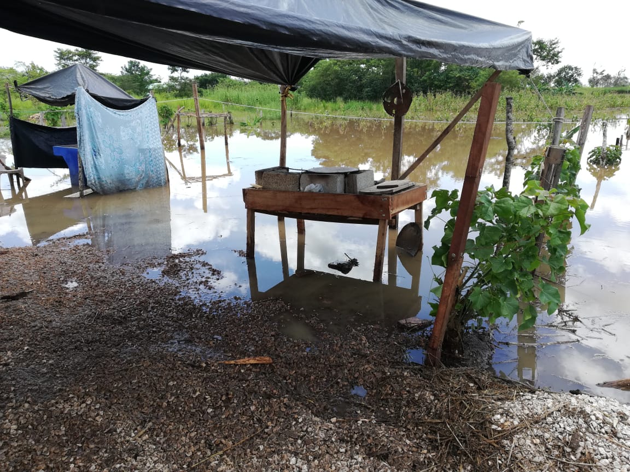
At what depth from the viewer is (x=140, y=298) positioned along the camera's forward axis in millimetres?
4223

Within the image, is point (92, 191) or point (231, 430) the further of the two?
point (92, 191)

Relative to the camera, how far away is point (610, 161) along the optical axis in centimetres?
1120

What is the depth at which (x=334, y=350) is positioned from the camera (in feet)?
10.7

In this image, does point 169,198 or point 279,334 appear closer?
point 279,334

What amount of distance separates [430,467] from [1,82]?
33255 mm

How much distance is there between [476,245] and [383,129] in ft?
55.0

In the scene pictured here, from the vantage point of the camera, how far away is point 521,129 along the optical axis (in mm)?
17781

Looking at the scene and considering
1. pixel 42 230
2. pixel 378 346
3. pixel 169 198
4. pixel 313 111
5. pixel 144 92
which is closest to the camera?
pixel 378 346

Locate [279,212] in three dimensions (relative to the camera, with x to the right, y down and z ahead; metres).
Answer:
(-0.44, -0.29, 5.06)

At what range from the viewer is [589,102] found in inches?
926

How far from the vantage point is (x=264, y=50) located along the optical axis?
4875 millimetres

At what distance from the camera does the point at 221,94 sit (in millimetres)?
31891

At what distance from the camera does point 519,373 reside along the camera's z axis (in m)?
3.12

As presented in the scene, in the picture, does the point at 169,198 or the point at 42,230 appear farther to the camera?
the point at 169,198

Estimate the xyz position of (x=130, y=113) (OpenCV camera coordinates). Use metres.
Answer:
(-4.06, -2.69, 9.13)

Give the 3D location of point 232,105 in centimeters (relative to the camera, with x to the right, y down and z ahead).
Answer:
(-585, -920, 2923)

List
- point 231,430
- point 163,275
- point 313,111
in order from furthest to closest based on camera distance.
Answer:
point 313,111 > point 163,275 > point 231,430

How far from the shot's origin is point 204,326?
12.1 ft

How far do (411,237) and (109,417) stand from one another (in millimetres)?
4121

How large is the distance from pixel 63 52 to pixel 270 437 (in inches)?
1922

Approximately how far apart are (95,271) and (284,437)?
3611 millimetres

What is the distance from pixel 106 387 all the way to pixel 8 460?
0.66 metres
